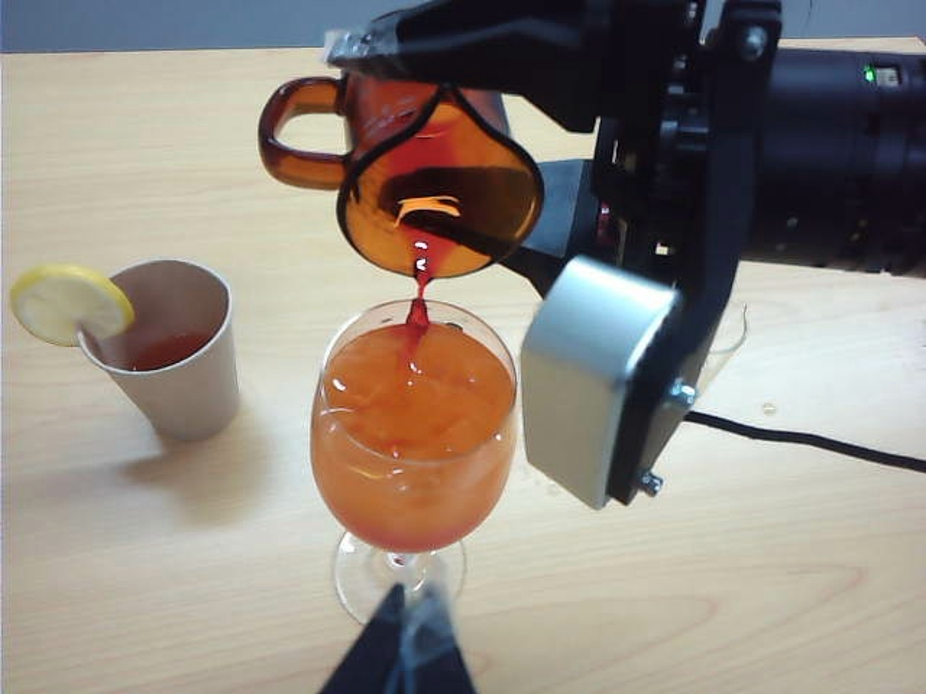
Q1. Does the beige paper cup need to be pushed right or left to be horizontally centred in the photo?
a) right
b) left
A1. a)

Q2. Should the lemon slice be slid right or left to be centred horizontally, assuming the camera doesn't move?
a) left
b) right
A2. b)

